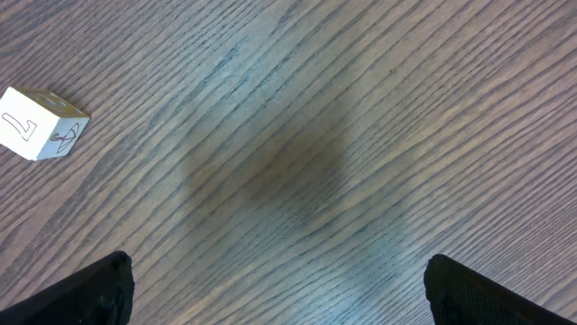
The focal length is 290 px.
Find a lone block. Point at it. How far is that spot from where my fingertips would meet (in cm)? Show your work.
Where the fingertips would meet: at (285, 268), depth ≈ 9.5 cm
Lone block: at (41, 122), depth ≈ 15.9 cm
Forward = object depth − fingertip depth = 15.9 − 9.5 = 6.4 cm
Right of the fingertips ≈ -13.5 cm
Down from the fingertips ≈ -5.6 cm
Distance = √(forward² + right² + down²) = √(6.4² + (-13.5)² + (-5.6)²) = 16.0 cm
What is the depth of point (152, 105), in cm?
18.9
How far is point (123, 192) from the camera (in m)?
0.197
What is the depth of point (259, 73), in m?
0.190
